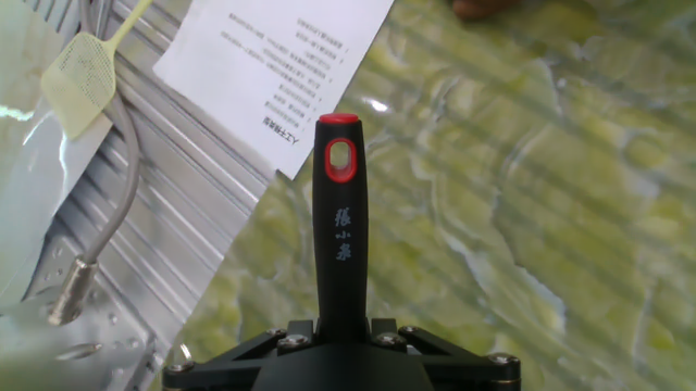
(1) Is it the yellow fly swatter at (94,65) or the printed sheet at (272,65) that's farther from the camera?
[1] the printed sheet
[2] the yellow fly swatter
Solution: [2]
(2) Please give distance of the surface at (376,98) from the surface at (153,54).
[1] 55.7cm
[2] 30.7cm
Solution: [2]
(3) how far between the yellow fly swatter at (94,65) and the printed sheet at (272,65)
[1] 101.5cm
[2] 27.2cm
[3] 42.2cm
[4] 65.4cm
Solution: [2]
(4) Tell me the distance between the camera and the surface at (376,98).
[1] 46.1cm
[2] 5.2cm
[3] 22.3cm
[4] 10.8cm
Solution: [1]
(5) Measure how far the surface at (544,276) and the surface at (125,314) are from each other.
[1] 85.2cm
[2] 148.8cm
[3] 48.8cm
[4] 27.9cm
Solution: [3]
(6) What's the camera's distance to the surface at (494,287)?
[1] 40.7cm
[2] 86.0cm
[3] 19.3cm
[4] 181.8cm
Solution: [1]
